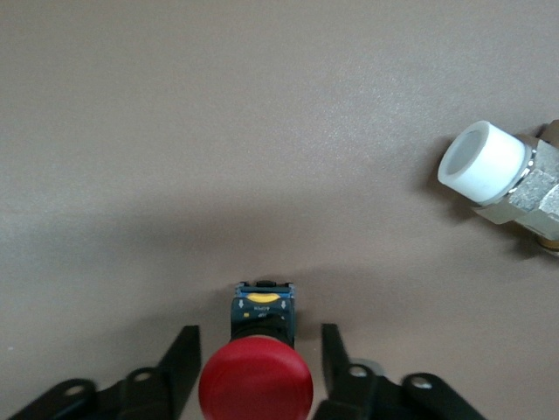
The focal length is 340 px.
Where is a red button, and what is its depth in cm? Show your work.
Pixel: (257, 378)
Opposite edges: (201, 378), (311, 378)
Size in the image = 311 - 201 = 110 px
Real size ~ 3.7 cm
Distance from the camera = focal length * real size / size in the image = 340 * 3.7 / 110 = 11.4 cm
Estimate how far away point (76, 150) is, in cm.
17.5
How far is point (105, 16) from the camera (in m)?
0.168
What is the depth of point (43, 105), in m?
0.173
